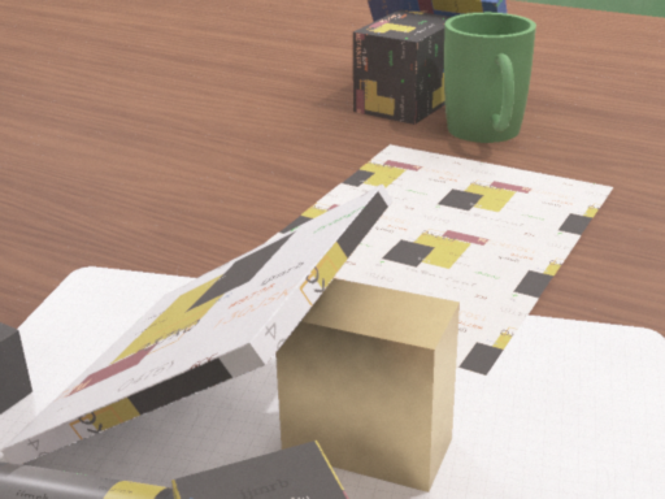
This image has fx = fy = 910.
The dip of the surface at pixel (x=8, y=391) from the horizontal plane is 90°.
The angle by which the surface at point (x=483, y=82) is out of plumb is 2°.
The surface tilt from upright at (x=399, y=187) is 90°.
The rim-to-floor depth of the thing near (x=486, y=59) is 99 millimetres.
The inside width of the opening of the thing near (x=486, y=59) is 74 millimetres.
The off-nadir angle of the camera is 61°.
